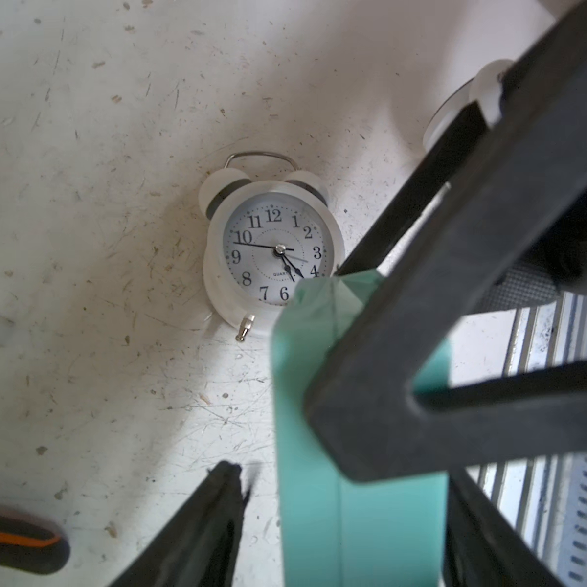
- TCP to the round white twin-bell alarm clock along tool axis (millimeters): 127
- the round white twin-bell alarm clock L-R distance from jaws (millimeters): left: 38
